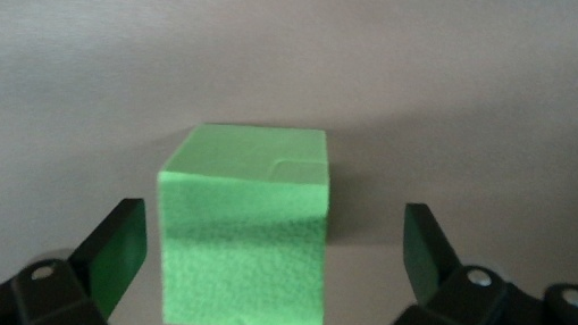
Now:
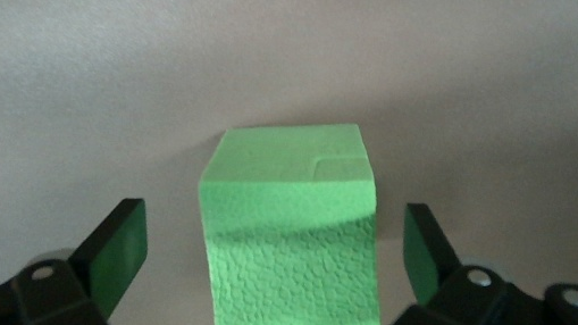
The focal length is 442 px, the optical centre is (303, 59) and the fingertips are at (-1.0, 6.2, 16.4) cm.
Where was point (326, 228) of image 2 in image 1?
[278, 228]
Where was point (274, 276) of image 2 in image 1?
[224, 270]
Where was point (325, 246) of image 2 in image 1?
[276, 244]
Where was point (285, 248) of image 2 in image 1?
[237, 243]
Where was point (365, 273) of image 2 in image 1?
[311, 274]
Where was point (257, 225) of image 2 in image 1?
[211, 218]
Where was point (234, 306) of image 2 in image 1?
[183, 295]
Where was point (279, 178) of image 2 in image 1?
[238, 175]
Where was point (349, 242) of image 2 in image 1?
[299, 243]
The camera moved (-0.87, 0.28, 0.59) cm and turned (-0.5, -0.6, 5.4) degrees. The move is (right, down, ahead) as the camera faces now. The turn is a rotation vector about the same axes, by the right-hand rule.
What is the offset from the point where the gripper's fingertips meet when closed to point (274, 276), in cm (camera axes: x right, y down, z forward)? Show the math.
In image 1: (224, 270)
Lens distortion: small
Without the rotation = (224, 270) rotated by (0.5, 0.6, -5.4) degrees = (249, 271)
Parallax in x = 249 - 274 = -25 px
Pixels from centre = 249 - 303 = -54 px
Depth = (focal length · move right - pixels from centre · move ahead) / parallax = (442 · (-0.87) - (-54) · 0.59) / (-25) = (-384.54 - (-31.86)) / (-25) = -352.68 / (-25) = 14.1 cm
Right of the camera = (x - centre x) · depth / focal length = (274 - 303) · 14.1 / 442 = -0.9 cm
Down from the camera = (y - centre y) · depth / focal length = (276 - 59) · 14.1 / 442 = 6.9 cm
Offset = (right, down, depth) - fingertips = (-0.9, 6.9, 14.1) - (-1.0, 6.2, 16.4) = (0.1, 0.7, -2.3) cm
Between the fingers? yes
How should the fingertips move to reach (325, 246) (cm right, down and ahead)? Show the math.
In image 1: (276, 244)
Lens distortion: small
Without the rotation = (276, 244) rotated by (0.5, 0.6, -5.4) degrees = (298, 241)
Parallax in x = 298 - 325 = -27 px
Pixels from centre = 298 - 303 = -5 px
Depth = (focal length · move right - pixels from centre · move ahead) / parallax = (442 · (-0.87) - (-5) · 0.59) / (-27) = (-384.54 - (-2.95)) / (-27) = -381.59 / (-27) = 14.1 cm
Right of the camera = (x - centre x) · depth / focal length = (325 - 303) · 14.1 / 442 = 0.7 cm
Down from the camera = (y - centre y) · depth / focal length = (246 - 59) · 14.1 / 442 = 6.0 cm
Offset = (right, down, depth) - fingertips = (0.7, 6.0, 14.1) - (-1.0, 6.2, 16.4) = (1.7, -0.2, -2.3) cm
Between the fingers? yes
